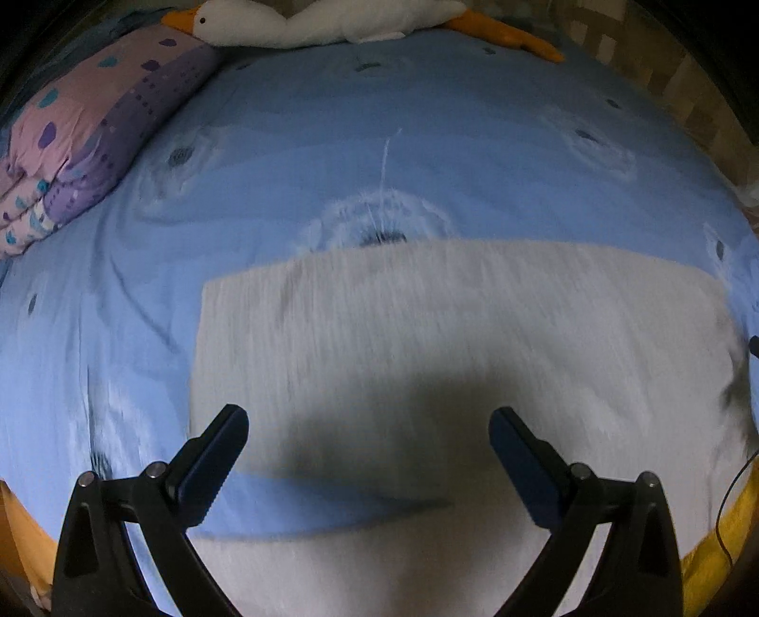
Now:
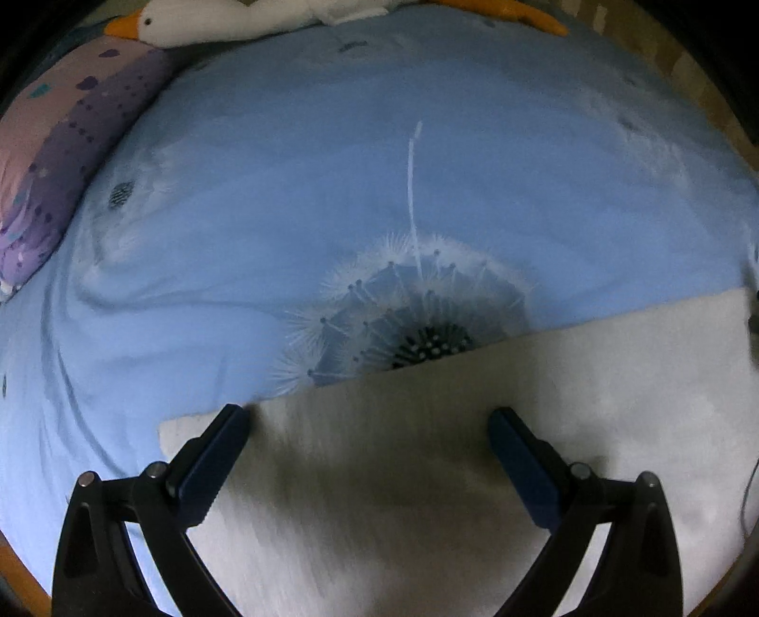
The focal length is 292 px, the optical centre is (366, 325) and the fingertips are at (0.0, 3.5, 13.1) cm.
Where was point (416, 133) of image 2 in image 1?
[396, 133]
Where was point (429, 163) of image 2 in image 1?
[399, 153]
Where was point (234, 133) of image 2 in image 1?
[273, 123]
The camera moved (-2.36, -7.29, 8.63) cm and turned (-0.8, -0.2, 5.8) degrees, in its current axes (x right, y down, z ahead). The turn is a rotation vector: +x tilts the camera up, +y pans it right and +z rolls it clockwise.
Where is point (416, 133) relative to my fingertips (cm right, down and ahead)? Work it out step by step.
Same point in image 1: (396, 133)
Lens distortion: too large to triangulate
Depth by eye ≈ 16.9 cm
Right of the camera ≈ 3.5 cm
Down from the camera ≈ -13.3 cm
Offset = (right, down, depth) - fingertips = (3.5, -13.3, 16.9) - (0.0, 3.5, 13.1) = (3.5, -16.8, 3.8) cm
Between the fingers? no
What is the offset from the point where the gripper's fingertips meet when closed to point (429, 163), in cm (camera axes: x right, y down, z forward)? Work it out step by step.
Same point in image 1: (399, 153)
Lens distortion: too large to triangulate
Depth by eye ≈ 15.8 cm
Right of the camera ≈ 3.9 cm
Down from the camera ≈ -10.0 cm
Offset = (right, down, depth) - fingertips = (3.9, -10.0, 15.8) - (0.0, 3.5, 13.1) = (3.9, -13.5, 2.7) cm
Between the fingers? no
